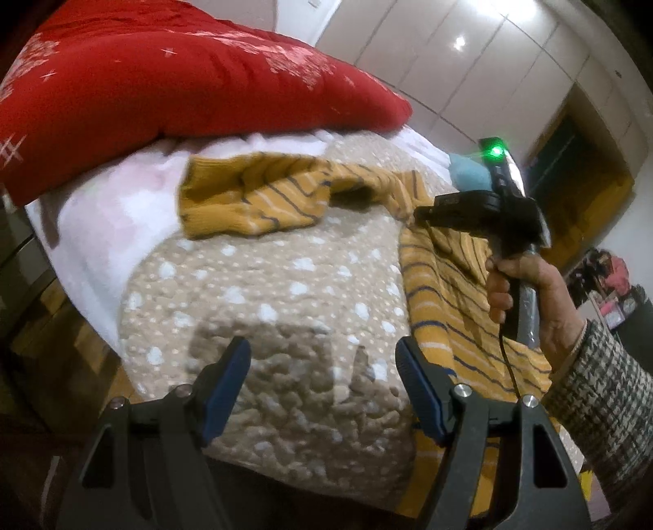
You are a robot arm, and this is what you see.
Pixel <331, 196> sits twenty-nine centimetres from the camera.
The depth of pixel <196, 292> is fourteen centimetres.
In camera coordinates, pixel <238, 285> has a depth of sixteen centimetres.
The camera sees pixel <425, 78> at a depth of one hundred forty-nine centimetres.
Between pixel <437, 430> and pixel <163, 85>, the one more in the foreground is pixel <437, 430>.
The scene depth at pixel <339, 430> is fourteen centimetres.
The distance of pixel <339, 430> from pixel <196, 292> is about thirteen centimetres.
